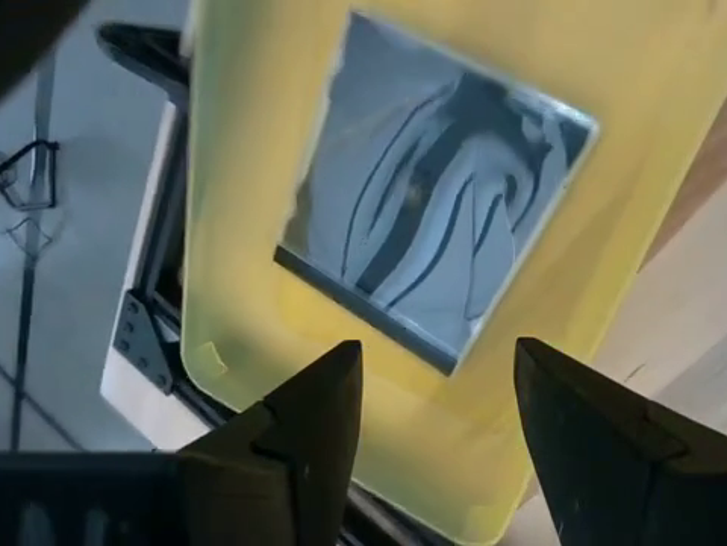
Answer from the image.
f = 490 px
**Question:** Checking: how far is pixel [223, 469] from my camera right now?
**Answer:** Roughly 4.1 centimeters.

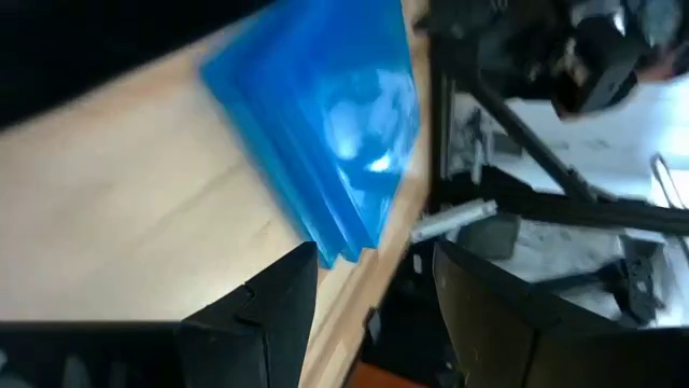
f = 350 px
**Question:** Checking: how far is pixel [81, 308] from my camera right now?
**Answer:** Roughly 11.9 centimeters.

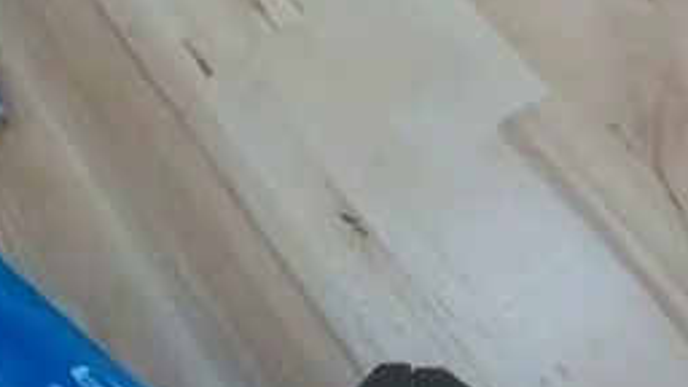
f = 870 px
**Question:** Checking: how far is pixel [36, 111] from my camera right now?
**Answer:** Roughly 29.3 centimeters.

